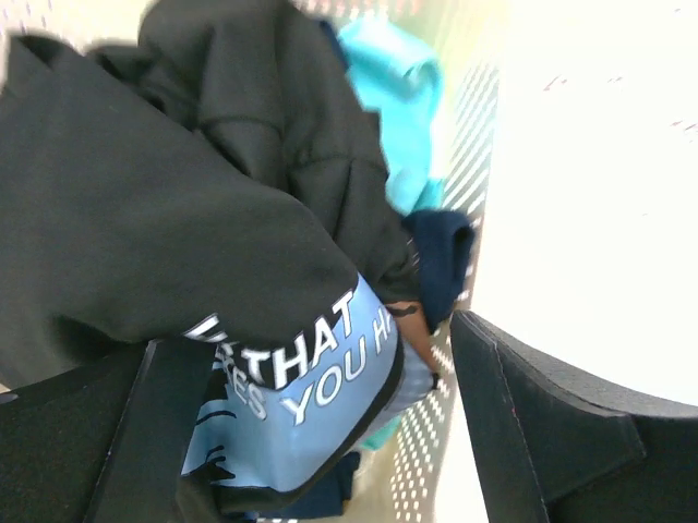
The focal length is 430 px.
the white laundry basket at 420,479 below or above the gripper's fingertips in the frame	Below.
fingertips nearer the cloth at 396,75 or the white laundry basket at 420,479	The white laundry basket.
